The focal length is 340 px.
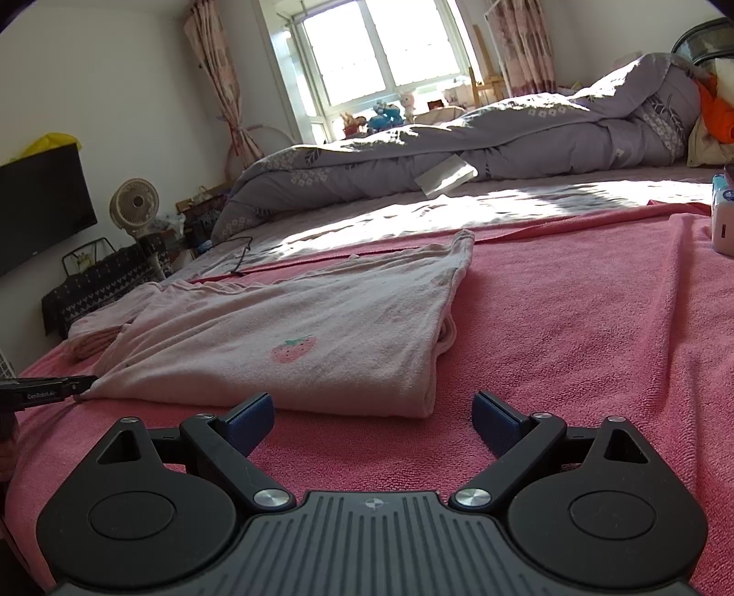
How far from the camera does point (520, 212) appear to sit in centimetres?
50.4

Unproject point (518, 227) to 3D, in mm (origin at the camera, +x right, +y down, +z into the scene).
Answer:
(192, -119, 419)

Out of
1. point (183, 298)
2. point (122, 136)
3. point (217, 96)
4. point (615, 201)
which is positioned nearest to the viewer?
point (183, 298)

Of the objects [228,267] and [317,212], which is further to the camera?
[317,212]

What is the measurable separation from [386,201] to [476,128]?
337 mm

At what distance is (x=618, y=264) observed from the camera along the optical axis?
251 mm

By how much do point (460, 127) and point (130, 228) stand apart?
5.092 feet

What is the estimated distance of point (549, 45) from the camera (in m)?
1.469

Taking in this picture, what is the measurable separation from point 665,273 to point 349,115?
3.129m

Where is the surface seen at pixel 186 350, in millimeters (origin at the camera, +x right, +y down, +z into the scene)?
(-143, 26, 234)

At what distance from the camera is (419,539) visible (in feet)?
0.147

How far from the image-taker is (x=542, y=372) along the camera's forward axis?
0.159 meters

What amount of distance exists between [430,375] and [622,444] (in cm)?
9.7

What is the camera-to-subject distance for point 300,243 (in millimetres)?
675

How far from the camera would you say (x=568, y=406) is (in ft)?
0.431

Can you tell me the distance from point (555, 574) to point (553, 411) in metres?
0.112

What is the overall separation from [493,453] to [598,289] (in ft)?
0.597

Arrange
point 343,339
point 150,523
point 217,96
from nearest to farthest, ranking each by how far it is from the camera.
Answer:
point 150,523, point 343,339, point 217,96

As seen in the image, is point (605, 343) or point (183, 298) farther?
point (183, 298)

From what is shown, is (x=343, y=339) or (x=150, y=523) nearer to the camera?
(x=150, y=523)

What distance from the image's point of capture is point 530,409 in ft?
0.453

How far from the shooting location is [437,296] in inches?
8.25

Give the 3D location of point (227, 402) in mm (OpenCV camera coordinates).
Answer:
(-90, 53, 193)
